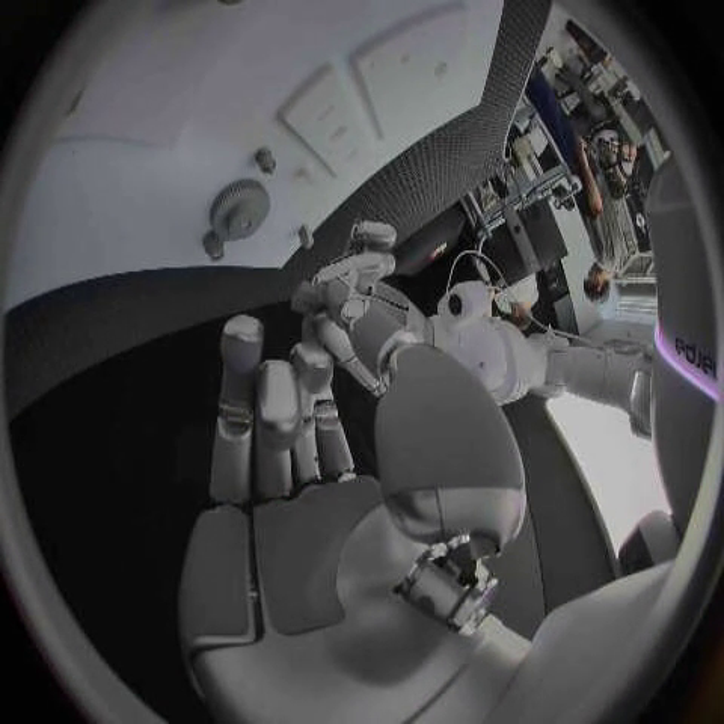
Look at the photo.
The z-distance from the camera to the spot at 183,308 is 226 mm.
The segment joining the spot at 257,201 and the spot at 466,180 has a length of 527 mm.
Compared with the spot at 409,159, the spot at 287,288 is farther from the lens by 191 mm.
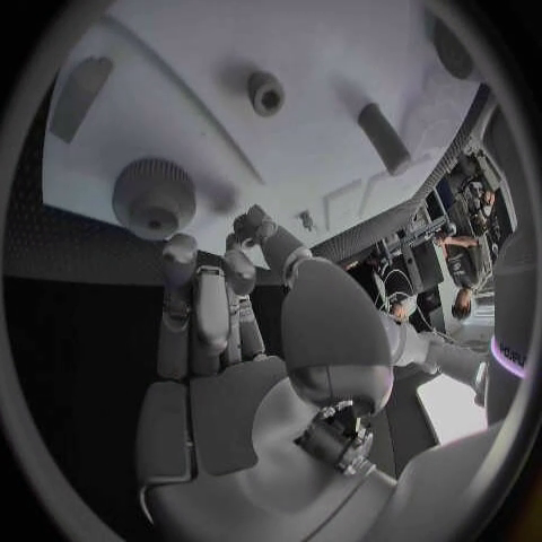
The z-distance from the camera to the spot at 221,130 is 72 mm.
The segment joining the spot at 304,166 and the spot at 171,220 has a length of 102 mm.
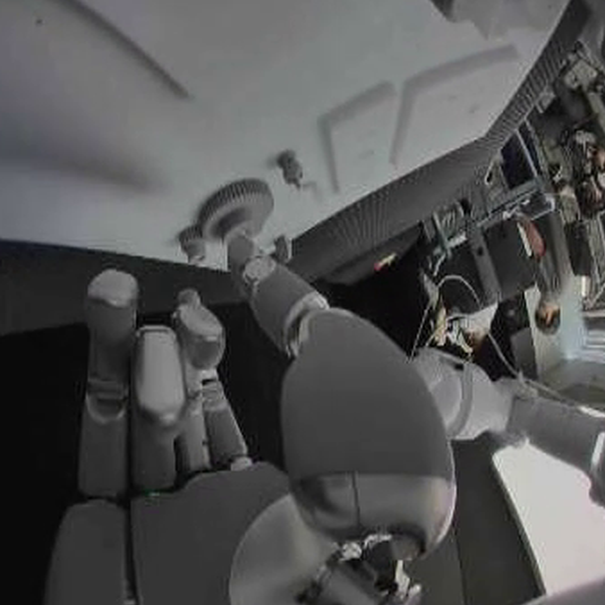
The z-distance from the camera to the spot at 407,190 is 362 mm.
The segment joining the spot at 197,67 and the spot at 135,156 has a length of 52 mm.
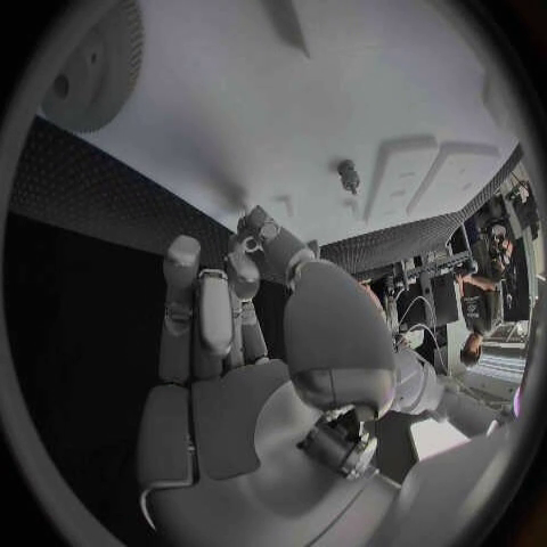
The z-distance from the camera to the spot at 332,212 is 165 mm.
The segment joining the spot at 381,147 and the spot at 261,105 has a length of 89 mm.
